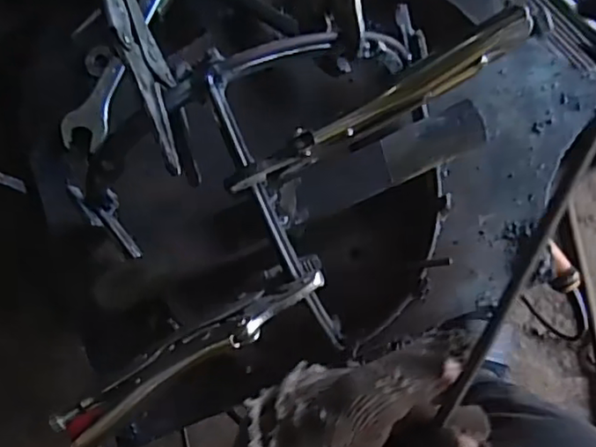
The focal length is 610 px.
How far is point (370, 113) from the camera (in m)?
0.32
